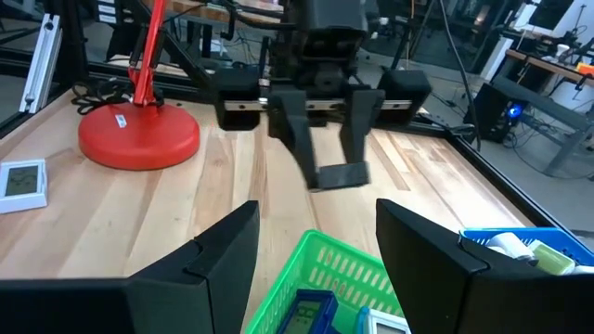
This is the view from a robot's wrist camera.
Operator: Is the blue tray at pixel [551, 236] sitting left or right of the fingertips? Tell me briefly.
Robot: The blue tray at pixel [551, 236]? right.
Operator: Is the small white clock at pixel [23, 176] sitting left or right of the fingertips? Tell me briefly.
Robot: The small white clock at pixel [23, 176]? left.
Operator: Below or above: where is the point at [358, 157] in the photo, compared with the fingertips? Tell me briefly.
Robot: The point at [358, 157] appears above the fingertips in the photo.
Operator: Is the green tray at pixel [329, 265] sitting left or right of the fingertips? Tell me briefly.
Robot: The green tray at pixel [329, 265]? right.
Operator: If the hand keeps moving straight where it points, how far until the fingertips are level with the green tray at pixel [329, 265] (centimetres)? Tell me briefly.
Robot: About 12.1 centimetres, forward only.
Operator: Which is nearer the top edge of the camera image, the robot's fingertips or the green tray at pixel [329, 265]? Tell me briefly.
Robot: The robot's fingertips are nearer the top of the camera image than the green tray at pixel [329, 265].
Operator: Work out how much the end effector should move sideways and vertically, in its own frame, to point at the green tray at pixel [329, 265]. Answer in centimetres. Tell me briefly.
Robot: Go 1.8 centimetres right and 12.0 centimetres down.
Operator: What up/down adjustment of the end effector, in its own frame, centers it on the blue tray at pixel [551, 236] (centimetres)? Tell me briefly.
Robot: Shift 14.3 centimetres down.
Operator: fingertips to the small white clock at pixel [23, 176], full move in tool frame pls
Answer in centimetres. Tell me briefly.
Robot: You'd move 28.1 centimetres left, 6.1 centimetres down and 17.8 centimetres forward.
